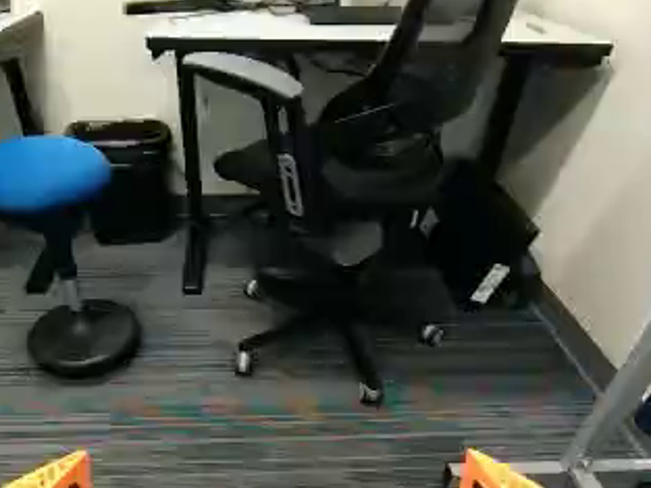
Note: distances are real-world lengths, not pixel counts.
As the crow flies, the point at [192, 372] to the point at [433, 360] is seventy-three centimetres.
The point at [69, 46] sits one hundred eighty-five centimetres from the camera.
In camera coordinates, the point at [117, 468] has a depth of one hundred five centimetres.
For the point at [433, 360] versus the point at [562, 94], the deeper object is the point at [562, 94].
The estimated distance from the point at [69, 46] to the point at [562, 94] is one hundred sixty-seven centimetres.
